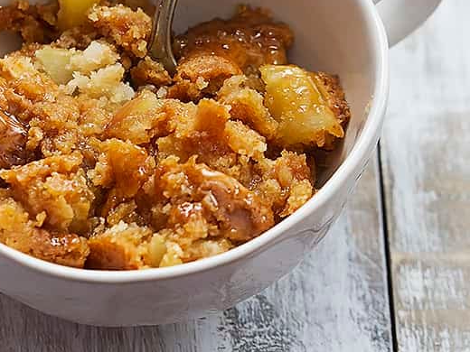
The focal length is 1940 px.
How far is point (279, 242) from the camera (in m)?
0.410
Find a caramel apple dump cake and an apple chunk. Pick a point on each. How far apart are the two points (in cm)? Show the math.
Caramel apple dump cake: pixel (132, 134), depth ≈ 43.4 cm
Apple chunk: pixel (305, 106), depth ≈ 43.9 cm
Difference across the image ≈ 3.9 cm
Depth difference = 43.9 - 43.4 = 0.5 cm
Straight-line distance = sqrt(difference across the image^2 + depth difference^2) = sqrt(3.9^2 + 0.5^2) = 3.9 cm
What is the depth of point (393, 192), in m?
0.489
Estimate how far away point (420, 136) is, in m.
0.499
